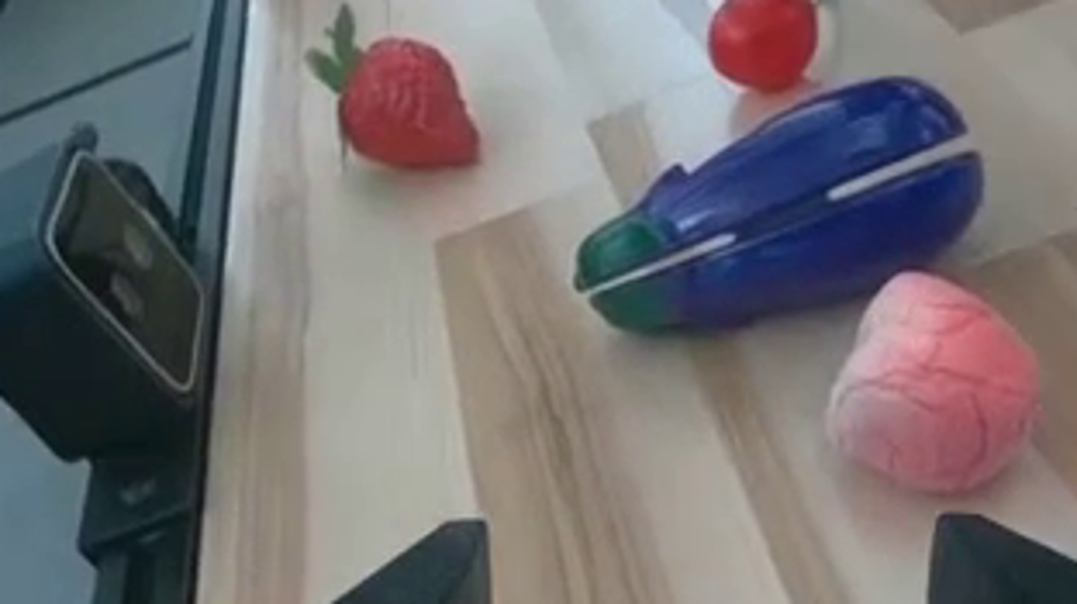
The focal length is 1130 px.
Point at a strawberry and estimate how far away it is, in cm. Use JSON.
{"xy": [402, 105], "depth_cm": 27.2}
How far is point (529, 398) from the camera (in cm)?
21.1
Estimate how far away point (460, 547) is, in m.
0.097
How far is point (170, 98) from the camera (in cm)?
38.1
